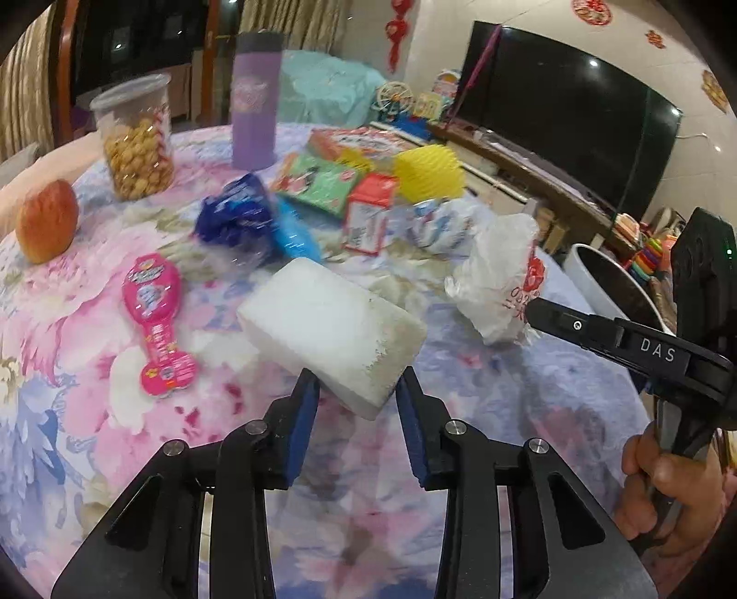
Estimate the camera's range to the plastic bag seen at (498, 276). (in centimeters) Reply in plain English.

The distance from the camera to the plastic bag seen at (498, 276) is 15.3 cm.

Please tell me whether the snack jar seen at (136, 138) or the point at (154, 385) is farther from the camera. Reply in plain English.

Between the snack jar seen at (136, 138) and the point at (154, 385), the more distant from the lens is the snack jar seen at (136, 138).

What is the distance between the camera and the blue wrapper seen at (235, 221)? (in centimeters) Reply in plain English.

The camera depth at the blue wrapper seen at (235, 221) is 16.1 cm.

How far off is the red-and-white carton seen at (368, 212) from the snack jar seen at (136, 138)? (in centimeters) Reply in plain English.

A string stretched from the snack jar seen at (136, 138) to the red-and-white carton seen at (368, 212) would measure 28.2 cm.

The red-and-white carton seen at (368, 212) or the pink packet seen at (159, 322): which one is nearer the camera? Reply in plain English.

Comparing the red-and-white carton seen at (368, 212) with the pink packet seen at (159, 322), the nearer to the camera is the pink packet.

